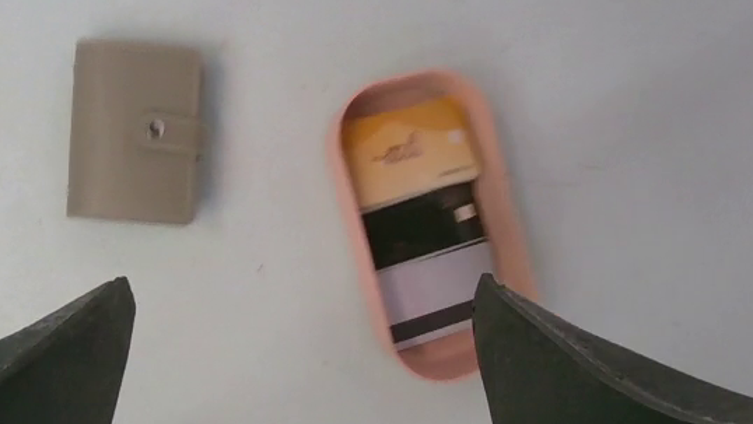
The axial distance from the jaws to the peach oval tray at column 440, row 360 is 97 millimetres.
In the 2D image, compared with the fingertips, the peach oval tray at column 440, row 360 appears lower.
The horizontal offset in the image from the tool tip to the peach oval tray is 88 millimetres right.
